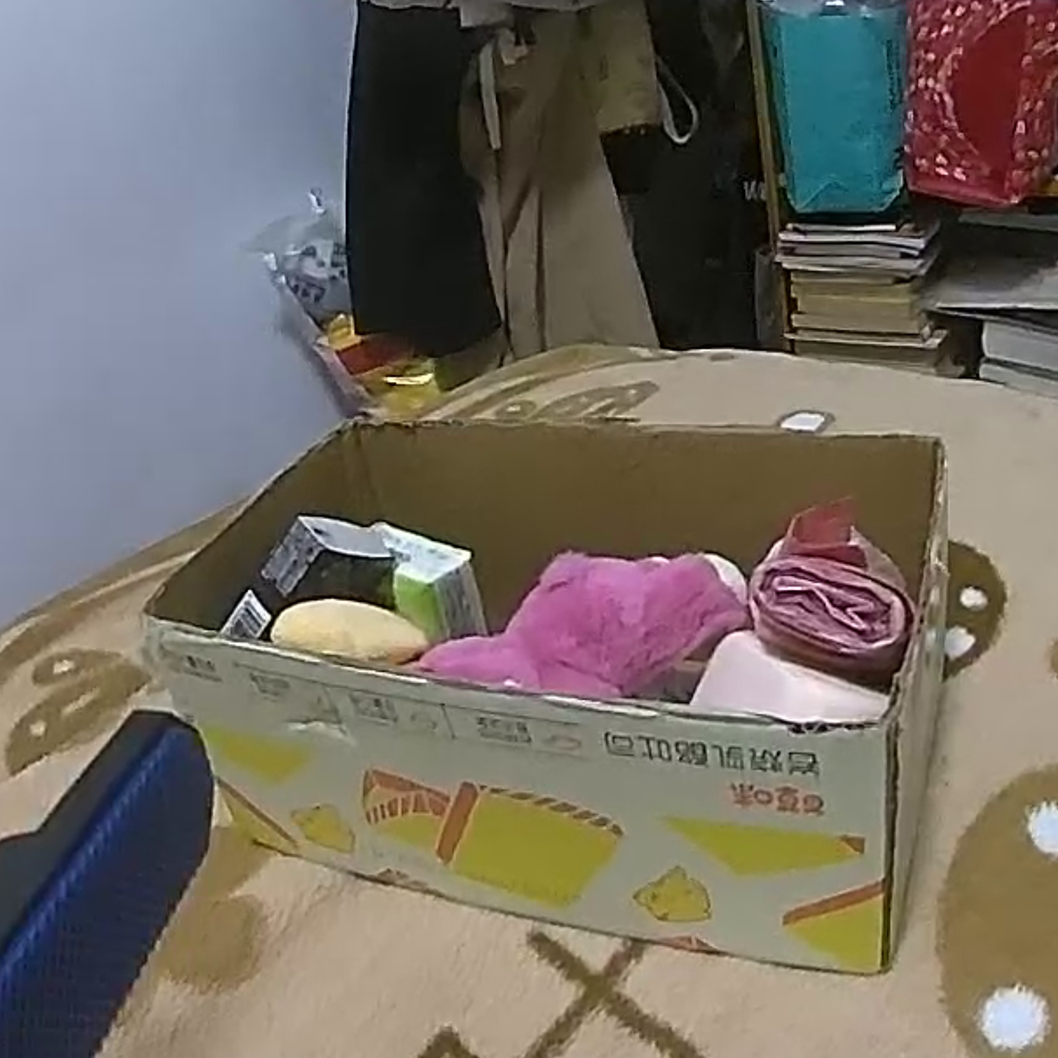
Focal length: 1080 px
distance from camera to the green-white carton at (435, 583):
14.7 inches
